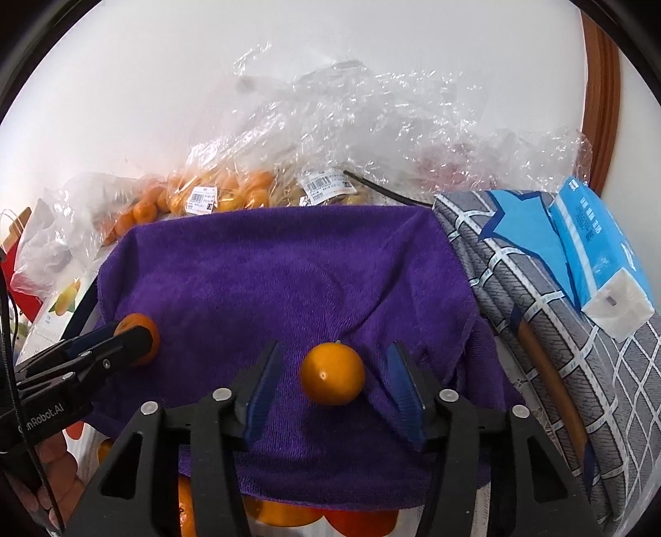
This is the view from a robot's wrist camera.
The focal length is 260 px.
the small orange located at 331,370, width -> 3.3 cm
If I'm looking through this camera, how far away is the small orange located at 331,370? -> 11.9 cm
